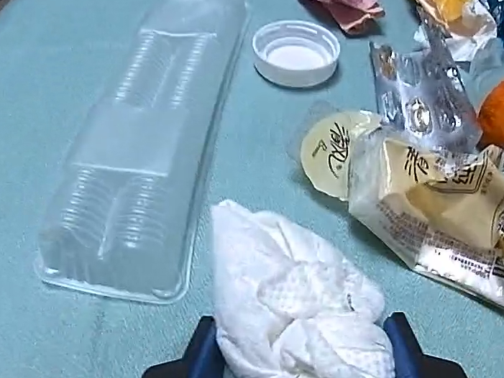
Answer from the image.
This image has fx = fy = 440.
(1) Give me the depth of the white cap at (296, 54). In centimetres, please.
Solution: 19.4 centimetres
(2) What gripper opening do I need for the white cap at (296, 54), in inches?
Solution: 1.5 inches
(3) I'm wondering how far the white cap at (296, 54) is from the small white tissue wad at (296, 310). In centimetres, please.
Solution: 12.9 centimetres
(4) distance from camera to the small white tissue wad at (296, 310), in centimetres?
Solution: 10.9 centimetres
